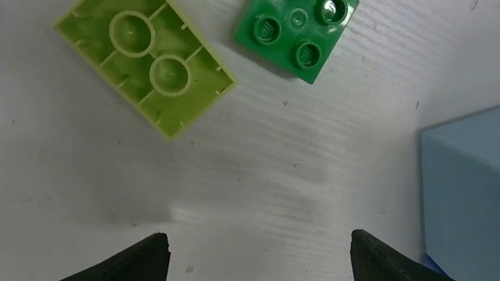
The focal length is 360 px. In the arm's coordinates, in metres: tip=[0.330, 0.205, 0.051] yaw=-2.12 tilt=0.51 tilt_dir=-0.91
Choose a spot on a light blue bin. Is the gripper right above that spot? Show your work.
Light blue bin: pixel (493, 162)
Where the gripper would land: (251, 215)
Offset right in the picture ≈ 0.078 m
Offset up in the picture ≈ 0.035 m
Picture right, in the arm's axes = (cos(yaw), sin(yaw)) = (cos(-2.12), sin(-2.12)) = (-0.522, -0.853)
Picture up, in the arm's axes = (-sin(yaw), cos(yaw)) = (0.853, -0.522)
Move = offset right × picture right + offset up × picture up = 0.078 × (-0.522, -0.853) + 0.035 × (0.853, -0.522) = (-0.011, -0.085) m
Goal = tip + move = (0.330, 0.205) + (-0.011, -0.085) = (0.319, 0.120) m
Distance to move = √((-0.011)² + (-0.085)²) = 0.086 m
Lined up (within 0.02 m)? 0.086 ≥ 0.02, so no
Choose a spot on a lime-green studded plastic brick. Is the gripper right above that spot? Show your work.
Lime-green studded plastic brick: pixel (125, 27)
Where the gripper would land: (251, 215)
Offset right in the picture ≈ -0.040 m
Offset up in the picture ≈ 0.080 m
Picture right, in the arm's axes = (cos(yaw), sin(yaw)) = (cos(-2.12), sin(-2.12)) = (-0.522, -0.853)
Picture up, in the arm's axes = (-sin(yaw), cos(yaw)) = (0.853, -0.522)
Move = offset right × picture right + offset up × picture up = -0.040 × (-0.522, -0.853) + 0.080 × (0.853, -0.522) = (0.089, -0.008) m
Goal = tip + move = (0.330, 0.205) + (0.089, -0.008) = (0.419, 0.197) m
Distance to move = √(0.089² + (-0.008)²) = 0.089 m
Lined up (within 0.02 m)? 0.089 ≥ 0.02, so no
